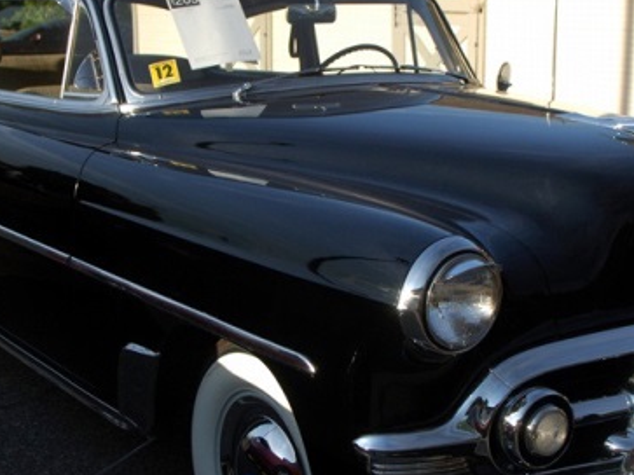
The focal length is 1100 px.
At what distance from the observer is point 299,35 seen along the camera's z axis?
12.9ft

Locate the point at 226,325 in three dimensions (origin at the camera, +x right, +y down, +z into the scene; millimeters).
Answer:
(-225, 218, 2749)

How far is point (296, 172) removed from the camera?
9.59ft

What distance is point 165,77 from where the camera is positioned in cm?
362

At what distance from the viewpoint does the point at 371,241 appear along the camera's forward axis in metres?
2.43

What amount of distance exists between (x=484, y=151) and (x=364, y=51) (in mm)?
1252

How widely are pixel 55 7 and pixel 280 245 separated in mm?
1768

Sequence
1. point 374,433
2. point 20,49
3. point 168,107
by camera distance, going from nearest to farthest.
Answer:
point 374,433 → point 168,107 → point 20,49

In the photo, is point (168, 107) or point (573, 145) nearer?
point (573, 145)

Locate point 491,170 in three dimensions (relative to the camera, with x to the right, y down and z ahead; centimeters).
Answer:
(44, -17, 276)

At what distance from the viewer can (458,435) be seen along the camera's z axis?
7.67 feet

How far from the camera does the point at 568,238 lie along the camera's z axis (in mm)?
2552

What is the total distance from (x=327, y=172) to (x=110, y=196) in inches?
27.8

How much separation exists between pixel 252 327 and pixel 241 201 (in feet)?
1.11

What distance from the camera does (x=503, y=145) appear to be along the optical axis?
2.92 metres

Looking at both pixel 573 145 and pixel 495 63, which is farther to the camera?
pixel 495 63

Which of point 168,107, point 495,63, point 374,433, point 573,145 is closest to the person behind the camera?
point 374,433

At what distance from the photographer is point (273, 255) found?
262 cm

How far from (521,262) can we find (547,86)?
9806 millimetres

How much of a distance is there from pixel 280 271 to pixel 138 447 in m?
1.61

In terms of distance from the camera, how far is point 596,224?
2.59 metres

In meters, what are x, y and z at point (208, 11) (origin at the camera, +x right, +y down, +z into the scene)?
(-0.36, -0.76, 3.70)

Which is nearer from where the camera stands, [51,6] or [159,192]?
[159,192]
